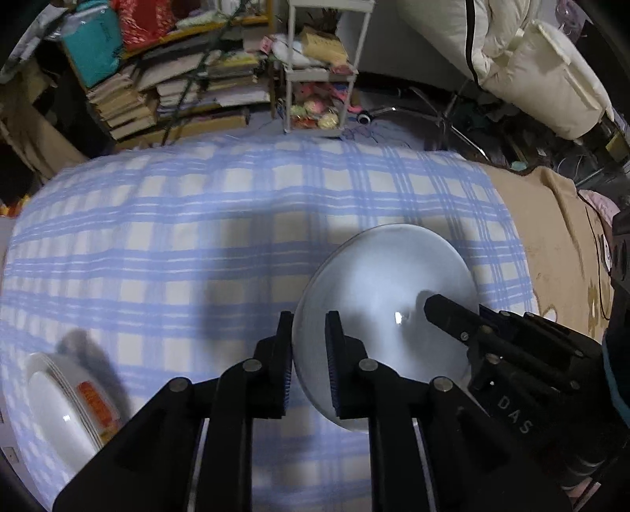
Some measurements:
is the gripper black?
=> yes, it's black
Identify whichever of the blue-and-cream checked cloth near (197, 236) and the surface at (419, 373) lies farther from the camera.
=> The blue-and-cream checked cloth near (197, 236).
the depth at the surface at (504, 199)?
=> Approximately 26.3 cm.
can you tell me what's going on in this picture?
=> a black gripper is reaching toward a round white dish on a blue and white checked cloth, with a cluttered room behind it.
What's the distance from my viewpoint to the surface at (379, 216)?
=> Approximately 22.8 cm.
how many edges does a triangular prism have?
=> nine edges
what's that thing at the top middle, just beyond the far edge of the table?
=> a white shelf rack with stuff on it
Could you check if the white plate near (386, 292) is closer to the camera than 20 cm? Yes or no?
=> Yes.
